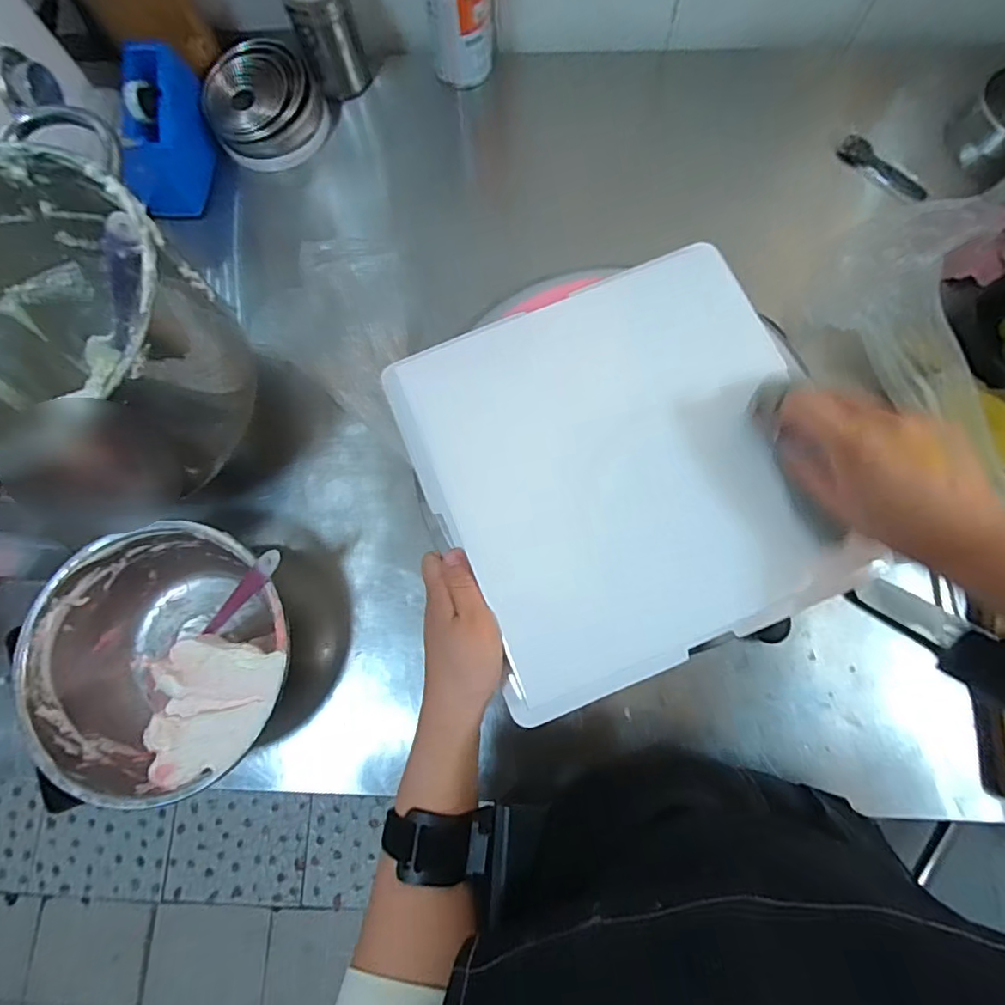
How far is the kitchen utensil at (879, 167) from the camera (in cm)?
57.6
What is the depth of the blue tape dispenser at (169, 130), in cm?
56.5
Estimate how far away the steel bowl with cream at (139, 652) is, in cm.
45.8
